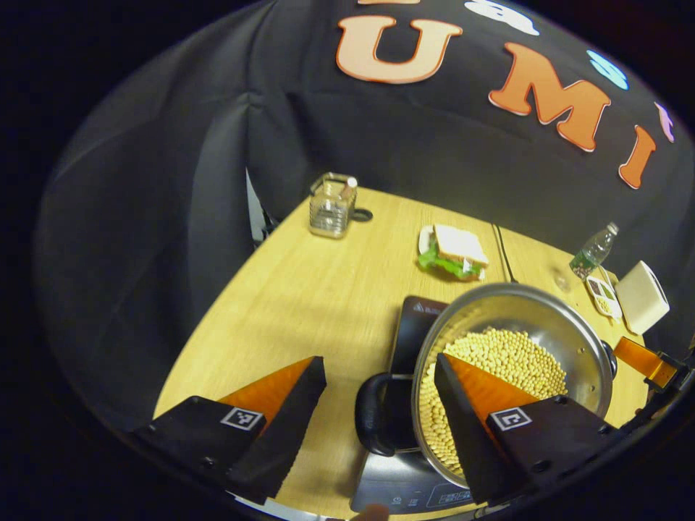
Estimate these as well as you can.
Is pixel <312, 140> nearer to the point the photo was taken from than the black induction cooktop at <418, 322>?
no

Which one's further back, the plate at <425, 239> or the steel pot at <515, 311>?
the plate

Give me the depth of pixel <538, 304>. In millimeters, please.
181 mm

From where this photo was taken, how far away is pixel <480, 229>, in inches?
18.4 in

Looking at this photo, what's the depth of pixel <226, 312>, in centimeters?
24.3 cm

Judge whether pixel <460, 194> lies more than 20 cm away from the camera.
yes

